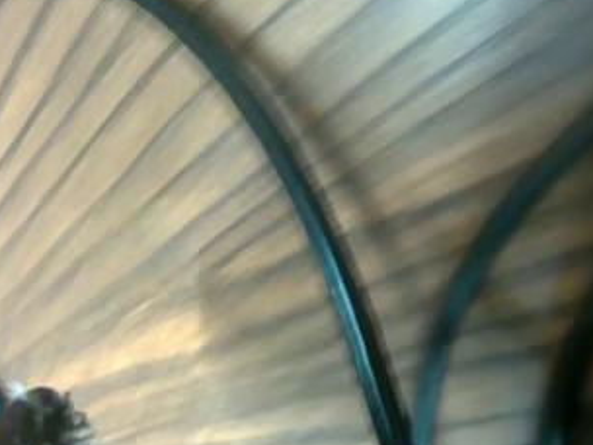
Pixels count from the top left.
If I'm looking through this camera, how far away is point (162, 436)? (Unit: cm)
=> 15.3
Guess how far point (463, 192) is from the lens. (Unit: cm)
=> 9.0
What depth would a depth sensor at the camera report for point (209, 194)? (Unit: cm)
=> 11.5
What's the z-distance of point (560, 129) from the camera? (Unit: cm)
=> 7.9
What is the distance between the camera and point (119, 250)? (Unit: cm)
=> 13.5
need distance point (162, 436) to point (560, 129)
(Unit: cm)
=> 11.7
